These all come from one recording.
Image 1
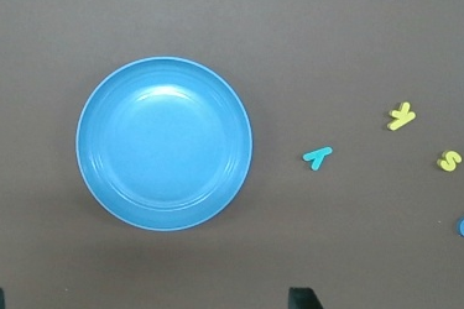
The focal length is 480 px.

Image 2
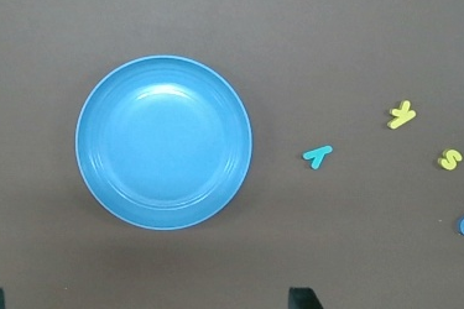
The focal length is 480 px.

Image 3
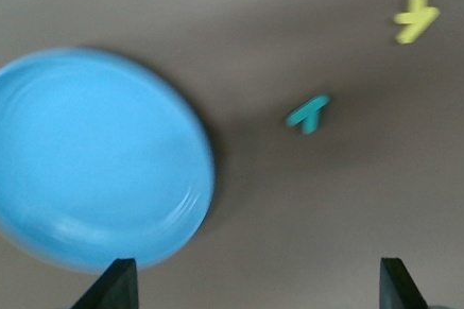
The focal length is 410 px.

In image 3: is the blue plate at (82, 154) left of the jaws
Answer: Yes.
